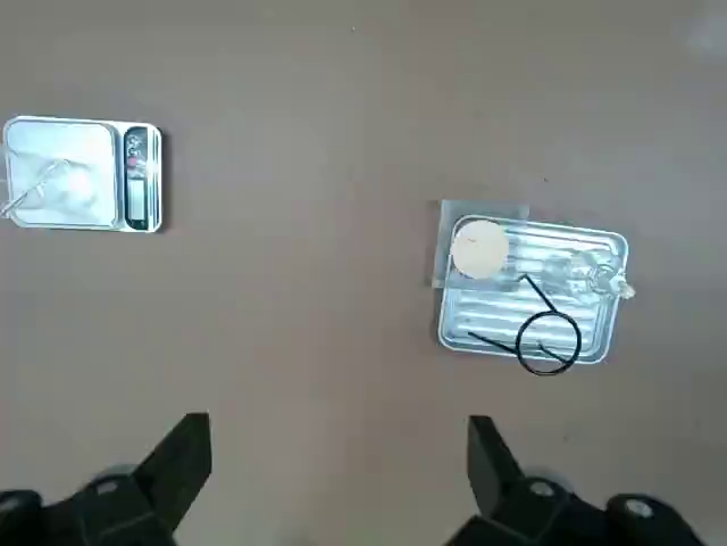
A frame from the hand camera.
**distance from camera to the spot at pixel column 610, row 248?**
roughly 638 millimeters

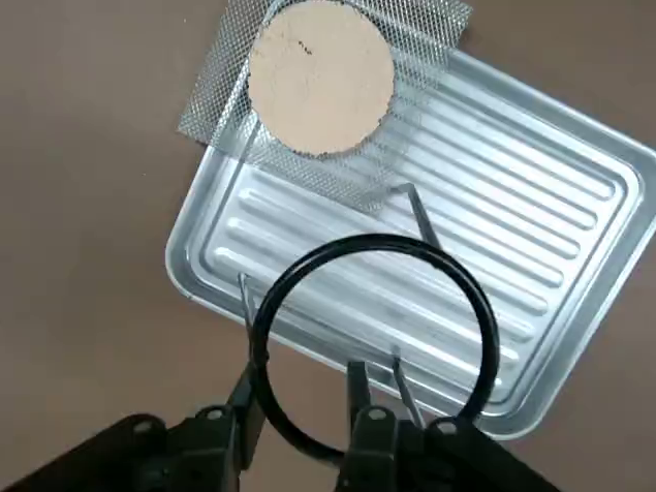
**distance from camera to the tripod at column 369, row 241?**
roughly 140 millimeters

